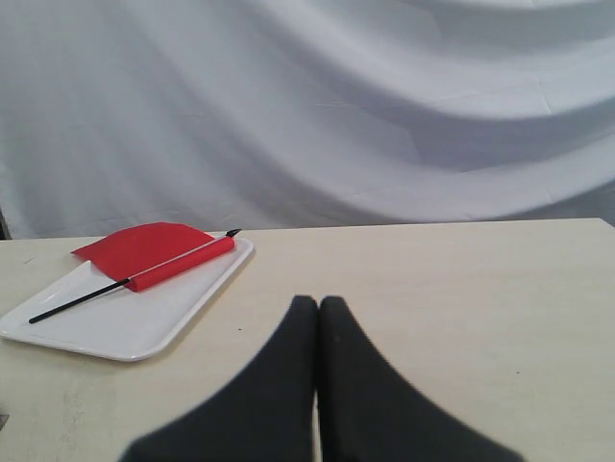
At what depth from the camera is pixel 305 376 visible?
79 mm

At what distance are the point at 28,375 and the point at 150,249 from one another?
0.237m

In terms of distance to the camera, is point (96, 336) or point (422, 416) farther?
point (96, 336)

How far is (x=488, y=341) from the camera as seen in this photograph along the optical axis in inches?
17.95

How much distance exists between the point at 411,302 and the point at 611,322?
7.64 inches

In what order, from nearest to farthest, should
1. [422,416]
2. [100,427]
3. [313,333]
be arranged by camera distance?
[422,416] → [313,333] → [100,427]

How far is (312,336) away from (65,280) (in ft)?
1.857

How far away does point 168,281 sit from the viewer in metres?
0.576

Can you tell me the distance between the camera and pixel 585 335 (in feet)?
1.505

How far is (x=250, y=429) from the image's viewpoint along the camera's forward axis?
0.060 metres

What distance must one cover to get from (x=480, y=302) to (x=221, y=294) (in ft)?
0.950

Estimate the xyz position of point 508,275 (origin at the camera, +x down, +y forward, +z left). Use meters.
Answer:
(0.076, 0.566, -0.241)

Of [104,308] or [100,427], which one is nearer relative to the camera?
[100,427]

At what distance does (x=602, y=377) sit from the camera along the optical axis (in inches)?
15.96

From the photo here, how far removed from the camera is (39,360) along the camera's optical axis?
44.8 cm

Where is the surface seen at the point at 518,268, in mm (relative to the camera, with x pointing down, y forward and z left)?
(69, 582, -259)

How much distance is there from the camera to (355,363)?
0.274ft

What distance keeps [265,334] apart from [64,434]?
0.611 feet

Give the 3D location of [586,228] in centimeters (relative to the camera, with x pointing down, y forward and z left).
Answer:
(2.4, 67.8, -39.7)

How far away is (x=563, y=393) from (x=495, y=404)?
6.1cm

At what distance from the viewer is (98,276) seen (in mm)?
589

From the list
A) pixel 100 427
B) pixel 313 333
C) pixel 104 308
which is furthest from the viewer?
pixel 104 308

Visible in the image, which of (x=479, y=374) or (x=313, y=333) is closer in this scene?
(x=313, y=333)
